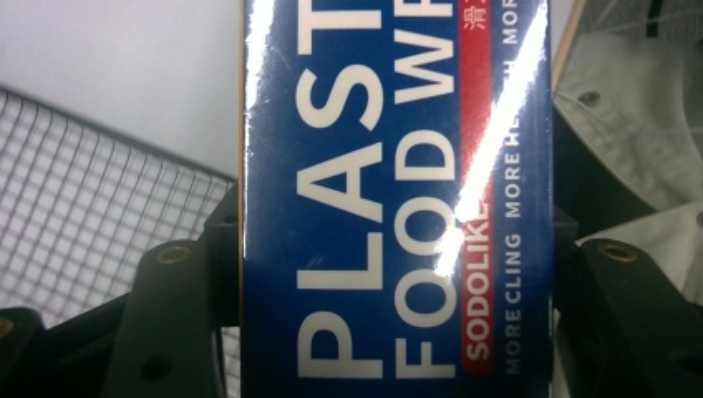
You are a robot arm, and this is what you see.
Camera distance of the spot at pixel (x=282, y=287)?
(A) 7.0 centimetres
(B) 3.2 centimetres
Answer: (A)
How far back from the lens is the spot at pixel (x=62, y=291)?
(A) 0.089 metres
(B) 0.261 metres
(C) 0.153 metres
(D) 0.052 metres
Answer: (B)
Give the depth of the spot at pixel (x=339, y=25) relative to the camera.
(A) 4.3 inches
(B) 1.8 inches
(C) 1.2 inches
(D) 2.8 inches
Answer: (D)
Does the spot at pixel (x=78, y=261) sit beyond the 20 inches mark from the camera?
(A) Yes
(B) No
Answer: (B)
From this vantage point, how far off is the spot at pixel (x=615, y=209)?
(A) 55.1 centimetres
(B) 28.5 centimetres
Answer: (B)
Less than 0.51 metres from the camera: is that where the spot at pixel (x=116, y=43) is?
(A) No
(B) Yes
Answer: (B)
